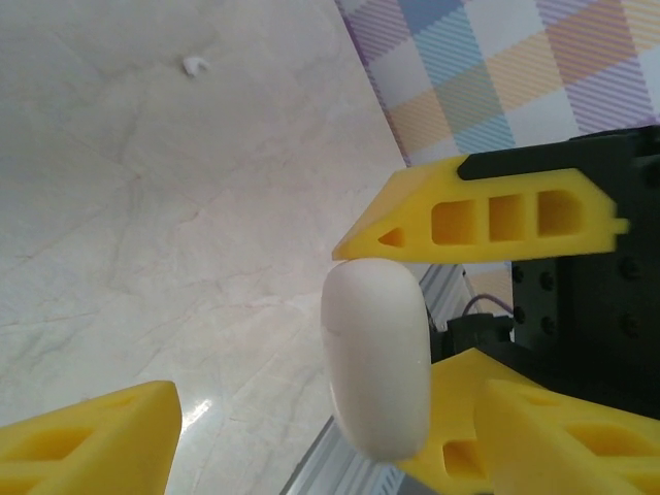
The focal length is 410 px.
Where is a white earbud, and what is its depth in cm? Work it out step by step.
Position in the image: (374, 324)
Endpoints: (368, 259), (388, 460)
Size in the image = sqrt((388 - 368)**2 + (460 - 259)**2) = 202 px
True size ~ 4.1 cm
Depth = focal length * true size / size in the image = 410 * 4.1 / 202 = 8.3 cm
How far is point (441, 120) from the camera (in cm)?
69.9
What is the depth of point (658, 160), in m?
0.091
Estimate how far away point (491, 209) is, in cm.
9.7
